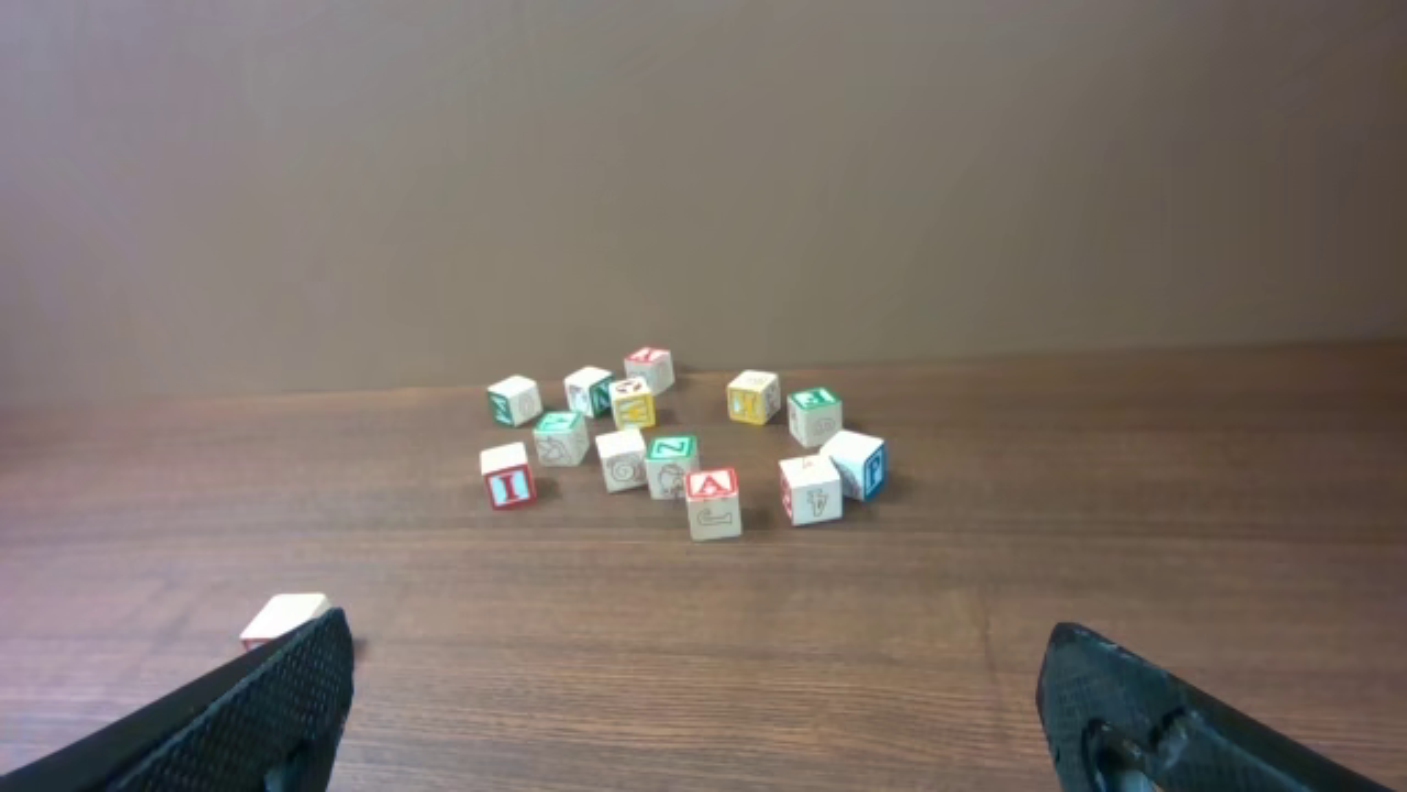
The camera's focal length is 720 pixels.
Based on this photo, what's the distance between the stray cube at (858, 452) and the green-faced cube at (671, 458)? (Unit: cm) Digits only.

11.7

